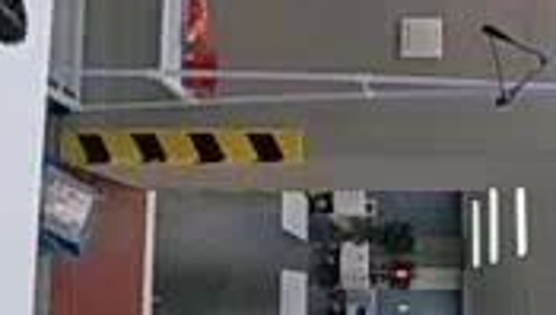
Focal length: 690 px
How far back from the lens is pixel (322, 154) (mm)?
approx. 2121 mm
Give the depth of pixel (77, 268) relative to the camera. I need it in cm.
approx. 251.1 cm
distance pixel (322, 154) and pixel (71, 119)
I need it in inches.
approx. 32.3 in
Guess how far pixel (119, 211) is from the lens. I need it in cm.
approx. 287.7 cm
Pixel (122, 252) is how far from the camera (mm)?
approx. 2903 mm
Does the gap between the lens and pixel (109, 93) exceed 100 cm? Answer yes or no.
yes
